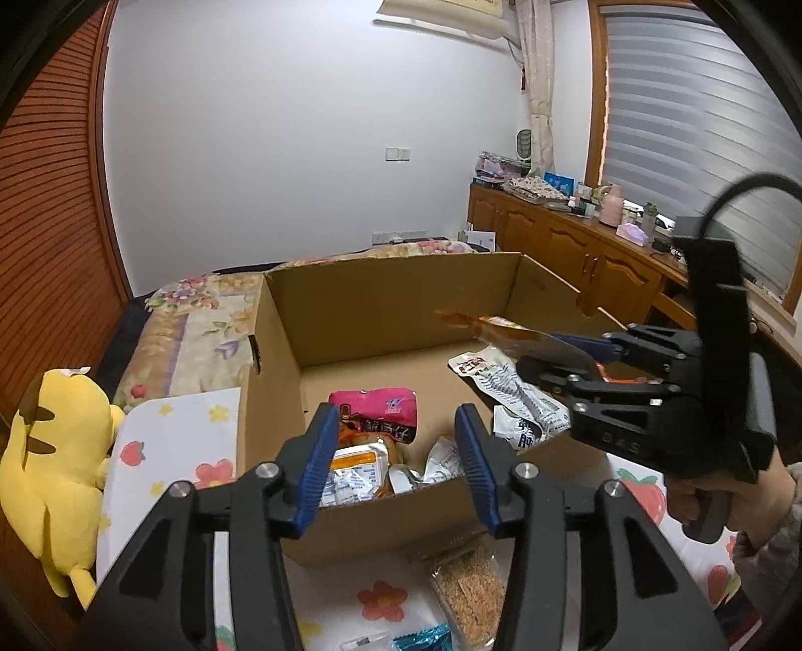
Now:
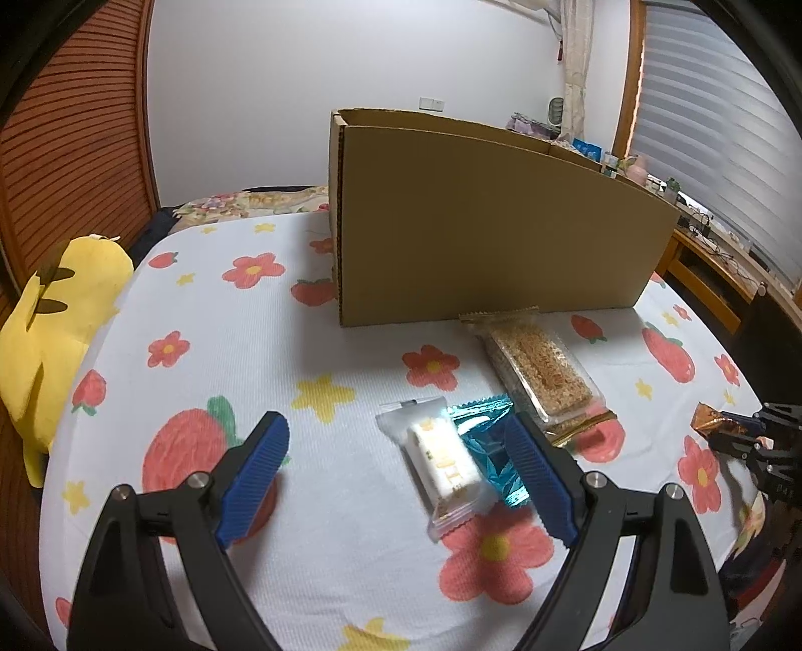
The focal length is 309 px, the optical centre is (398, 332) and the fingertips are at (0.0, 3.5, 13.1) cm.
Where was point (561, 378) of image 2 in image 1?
[494, 613]
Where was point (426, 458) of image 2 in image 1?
out of view
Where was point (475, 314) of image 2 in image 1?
[421, 553]
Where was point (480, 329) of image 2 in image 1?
[427, 562]
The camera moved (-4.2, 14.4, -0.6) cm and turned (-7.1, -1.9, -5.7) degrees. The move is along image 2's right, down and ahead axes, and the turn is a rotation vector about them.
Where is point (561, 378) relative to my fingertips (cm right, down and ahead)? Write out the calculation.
Match in image 1: (494, 613)
Lens distortion: too large to triangulate
Estimated depth: about 15.6 cm
Right of the camera: about 9.2 cm
Down from the camera: about 2.6 cm
From the fingertips = (right, down, depth) - fingertips = (9.2, 2.6, 15.6) - (0.0, 3.5, 13.1) = (9.2, -0.9, 2.5) cm
Between the fingers? no
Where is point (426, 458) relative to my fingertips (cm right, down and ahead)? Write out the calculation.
Match in image 1: out of view, so can't triangulate
Estimated depth: about 12.2 cm
Right of the camera: about 1.2 cm
Down from the camera: about 5.3 cm
From the fingertips = (right, down, depth) - fingertips = (1.2, 5.3, 12.2) - (0.0, 3.5, 13.1) = (1.2, 1.8, -0.9) cm
Between the fingers? maybe
